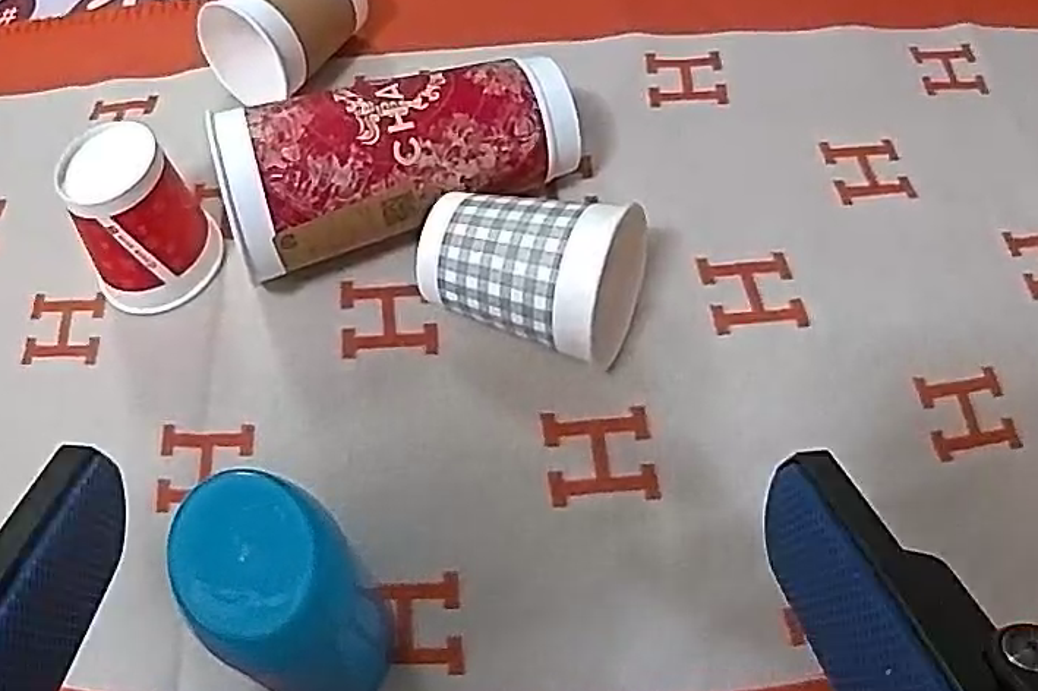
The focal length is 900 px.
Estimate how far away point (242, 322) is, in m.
0.45
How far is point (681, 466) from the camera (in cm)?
37.3
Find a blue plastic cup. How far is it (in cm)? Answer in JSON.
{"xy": [278, 593], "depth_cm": 25.5}
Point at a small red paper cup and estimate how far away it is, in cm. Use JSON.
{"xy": [139, 220], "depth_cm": 41.5}
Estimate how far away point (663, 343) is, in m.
0.41
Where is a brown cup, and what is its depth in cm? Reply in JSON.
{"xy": [283, 37], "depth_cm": 49.6}
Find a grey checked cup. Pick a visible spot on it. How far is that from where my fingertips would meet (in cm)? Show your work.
Where the fingertips would meet: pixel (452, 474), depth ≈ 12.9 cm
Grey checked cup: pixel (535, 278), depth ≈ 37.2 cm
Forward = object depth - fingertip depth = 37.2 - 12.9 = 24.3 cm
Right of the fingertips ≈ 3.6 cm
Down from the fingertips ≈ -1.5 cm
Total distance = √(forward² + right² + down²) = √(24.3² + 3.6² + (-1.5)²) = 24.6 cm
